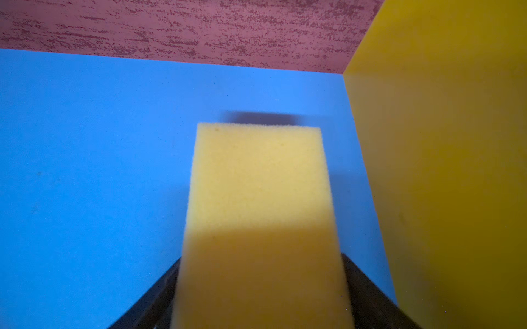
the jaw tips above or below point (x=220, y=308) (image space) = above
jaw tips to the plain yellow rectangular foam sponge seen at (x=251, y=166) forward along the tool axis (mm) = 18
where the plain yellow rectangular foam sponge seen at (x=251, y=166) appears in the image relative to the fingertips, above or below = above
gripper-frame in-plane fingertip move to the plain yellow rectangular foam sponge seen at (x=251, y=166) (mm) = left 5 and up 45
